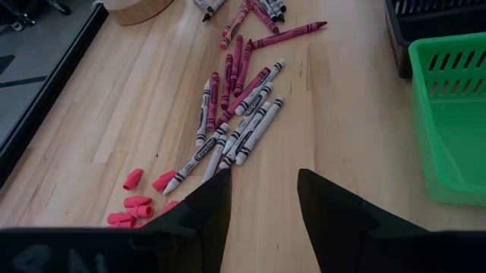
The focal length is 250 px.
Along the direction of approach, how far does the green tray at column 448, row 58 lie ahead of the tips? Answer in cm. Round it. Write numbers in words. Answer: Nine centimetres
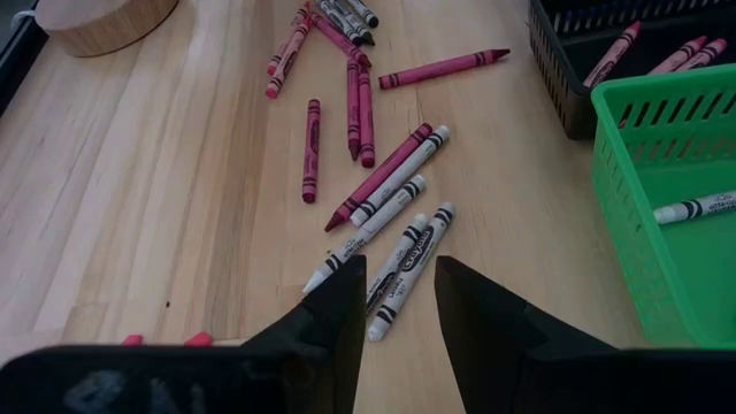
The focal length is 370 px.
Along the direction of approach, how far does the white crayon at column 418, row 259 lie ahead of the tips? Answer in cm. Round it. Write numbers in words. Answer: Eight centimetres
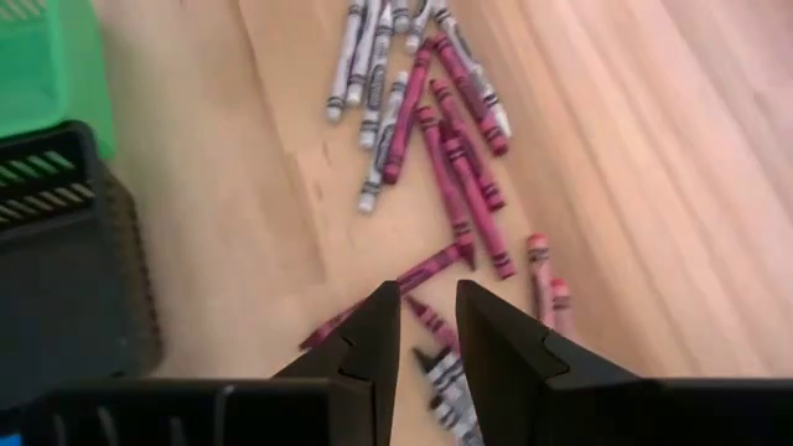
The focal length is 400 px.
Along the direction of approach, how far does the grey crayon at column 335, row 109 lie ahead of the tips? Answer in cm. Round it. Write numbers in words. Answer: Thirteen centimetres
